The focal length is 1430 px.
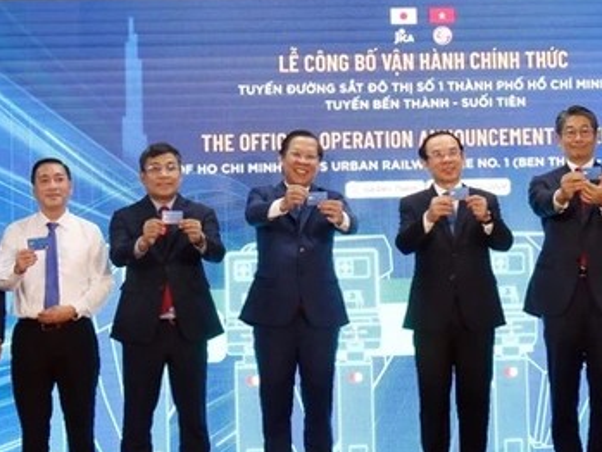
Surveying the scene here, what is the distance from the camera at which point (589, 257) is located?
221 inches

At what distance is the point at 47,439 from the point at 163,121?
1.88 m

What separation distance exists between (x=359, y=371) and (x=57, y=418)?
1.48m

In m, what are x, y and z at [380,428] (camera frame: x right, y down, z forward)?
(0.39, 0.98, 6.97)

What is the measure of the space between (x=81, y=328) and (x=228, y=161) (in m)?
1.57

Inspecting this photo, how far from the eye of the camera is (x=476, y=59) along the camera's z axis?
7.07 metres

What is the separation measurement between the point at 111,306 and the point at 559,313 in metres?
2.36

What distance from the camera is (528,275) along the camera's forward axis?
23.3ft

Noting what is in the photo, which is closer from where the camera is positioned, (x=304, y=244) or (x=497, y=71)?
(x=304, y=244)

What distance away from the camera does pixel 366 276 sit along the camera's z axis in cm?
705

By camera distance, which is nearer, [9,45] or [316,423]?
[316,423]

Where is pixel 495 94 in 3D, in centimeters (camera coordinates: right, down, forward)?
(97, -66, 708)

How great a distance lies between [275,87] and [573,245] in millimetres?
2031

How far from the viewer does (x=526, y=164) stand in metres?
7.09

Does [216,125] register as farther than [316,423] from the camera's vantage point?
Yes

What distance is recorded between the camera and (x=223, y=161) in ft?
23.2

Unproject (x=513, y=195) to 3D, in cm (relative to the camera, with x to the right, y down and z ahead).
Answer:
(106, -15, 709)

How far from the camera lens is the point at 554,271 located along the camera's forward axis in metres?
5.65

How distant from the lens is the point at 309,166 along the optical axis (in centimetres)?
569

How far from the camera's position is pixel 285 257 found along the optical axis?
570 centimetres

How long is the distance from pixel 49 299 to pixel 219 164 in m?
1.58
